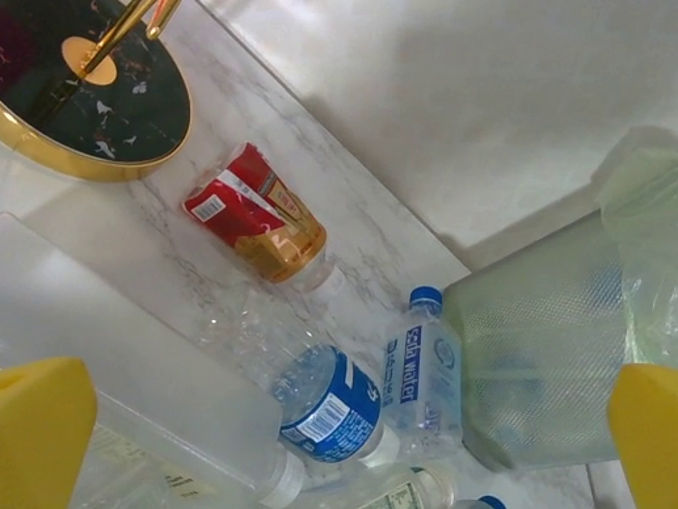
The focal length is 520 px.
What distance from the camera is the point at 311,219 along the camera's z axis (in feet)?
1.225

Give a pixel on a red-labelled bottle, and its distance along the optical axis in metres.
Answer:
(248, 213), 0.341 metres

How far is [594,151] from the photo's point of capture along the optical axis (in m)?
0.568

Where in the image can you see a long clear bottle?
(123, 362)

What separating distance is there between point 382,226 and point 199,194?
0.907 ft

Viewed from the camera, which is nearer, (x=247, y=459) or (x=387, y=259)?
(x=247, y=459)

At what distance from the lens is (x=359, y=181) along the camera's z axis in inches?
22.84

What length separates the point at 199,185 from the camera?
1.129 ft

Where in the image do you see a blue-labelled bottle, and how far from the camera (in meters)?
(333, 406), 0.312 meters

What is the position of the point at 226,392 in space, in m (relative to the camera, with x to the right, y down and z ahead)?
(-0.057, 0.070, 0.264)

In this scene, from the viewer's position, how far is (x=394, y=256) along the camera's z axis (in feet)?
1.864

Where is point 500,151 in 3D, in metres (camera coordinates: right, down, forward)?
(0.186, -0.119, 0.583)

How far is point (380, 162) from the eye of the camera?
2.010 feet

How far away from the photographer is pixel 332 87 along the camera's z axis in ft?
1.784

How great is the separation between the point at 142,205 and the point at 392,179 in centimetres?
35.8

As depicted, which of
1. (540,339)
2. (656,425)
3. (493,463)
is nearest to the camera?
(656,425)

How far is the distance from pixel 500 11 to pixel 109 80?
13.67 inches

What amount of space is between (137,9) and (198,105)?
0.140 m

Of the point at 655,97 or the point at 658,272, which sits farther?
the point at 655,97

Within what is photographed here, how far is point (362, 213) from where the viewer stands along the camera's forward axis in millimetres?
554

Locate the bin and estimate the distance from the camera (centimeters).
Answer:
(544,362), 45.2 centimeters
